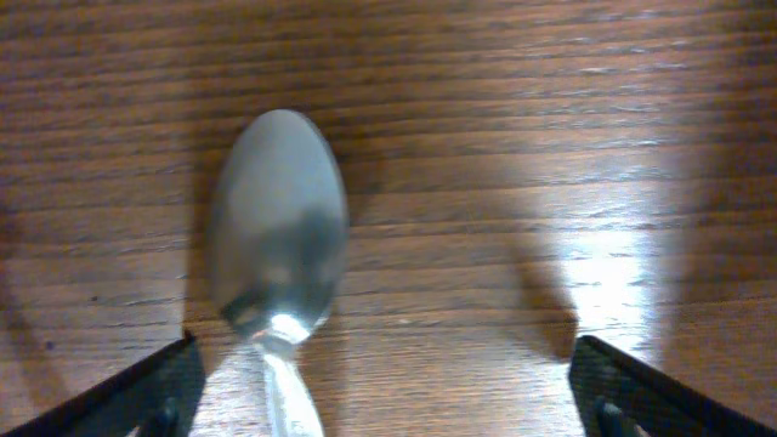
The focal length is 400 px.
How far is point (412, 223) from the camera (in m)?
0.085
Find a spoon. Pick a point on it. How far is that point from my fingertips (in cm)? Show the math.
Where the fingertips would meet: pixel (386, 359), depth ~ 9.5 cm
Spoon: pixel (279, 214), depth ~ 7.7 cm
Forward = object depth - fingertip depth = 7.7 - 9.5 = -1.8 cm
Right of the fingertips ~ -2.1 cm
Down from the fingertips ~ -3.5 cm
Total distance = sqrt(forward**2 + right**2 + down**2) = sqrt((-1.8)**2 + (-2.1)**2 + (-3.5)**2) = 4.5 cm
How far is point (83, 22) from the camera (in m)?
0.070
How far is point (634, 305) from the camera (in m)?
0.095
